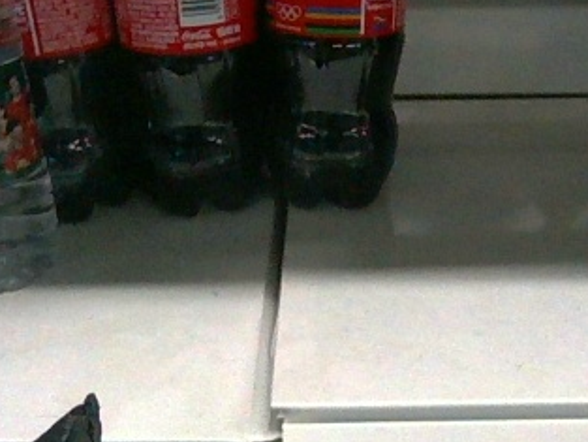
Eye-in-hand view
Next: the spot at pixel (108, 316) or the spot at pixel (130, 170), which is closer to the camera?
the spot at pixel (108, 316)

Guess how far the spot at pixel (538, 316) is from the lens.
337 mm

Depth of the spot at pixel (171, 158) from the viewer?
434 mm

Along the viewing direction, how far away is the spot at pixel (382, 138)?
430 mm

